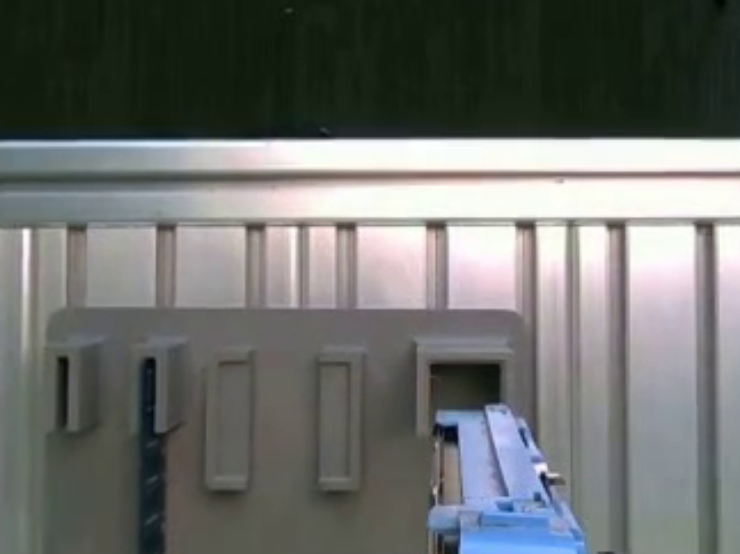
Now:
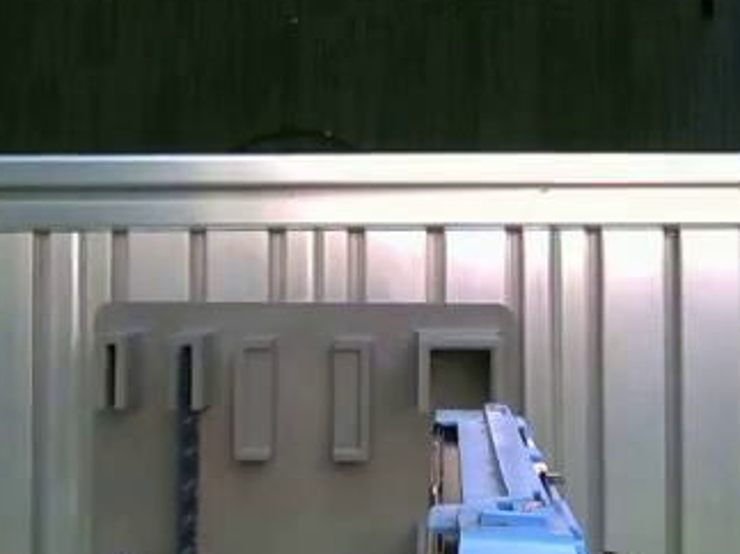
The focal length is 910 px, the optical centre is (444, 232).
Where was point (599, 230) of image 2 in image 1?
[622, 225]
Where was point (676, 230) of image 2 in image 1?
[711, 225]
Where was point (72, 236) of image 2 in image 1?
[22, 233]
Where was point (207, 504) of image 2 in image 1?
[174, 540]
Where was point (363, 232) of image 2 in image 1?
[353, 228]
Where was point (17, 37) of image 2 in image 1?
out of view
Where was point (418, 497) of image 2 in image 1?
[416, 531]
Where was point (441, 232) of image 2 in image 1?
[442, 228]
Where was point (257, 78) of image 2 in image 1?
[250, 71]
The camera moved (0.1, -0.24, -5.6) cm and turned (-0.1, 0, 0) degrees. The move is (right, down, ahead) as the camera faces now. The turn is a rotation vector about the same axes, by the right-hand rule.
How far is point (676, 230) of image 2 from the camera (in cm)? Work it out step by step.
Same point in image 1: (711, 225)
Lens distortion: small
With the camera's turn undone = (711, 225) rotated by (0.1, 0, 0) degrees = (711, 223)
Shift in x = 711 − 676 = 35 px
Pixels from centre = 711 − 444 = 267 px
Depth = (focal length × move right − pixels from centre × move ahead) / shift = (910 × 0.1 − 267 × (-5.6)) / 35 = (91 − (-1495.2)) / 35 = 1586.2 / 35 = 45.3 cm
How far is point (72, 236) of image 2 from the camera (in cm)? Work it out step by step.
Same point in image 1: (22, 233)
Lens distortion: small
With the camera's turn undone = (22, 233) rotated by (0.1, 0, 0) degrees = (22, 231)
Shift in x = 22 − 72 = -50 px
Pixels from centre = 22 − 444 = -422 px
Depth = (focal length × move right − pixels from centre × move ahead) / shift = (910 × 0.1 − (-422) × (-5.6)) / (-50) = (91 − 2363.2) / (-50) = -2272.2 / (-50) = 45.4 cm
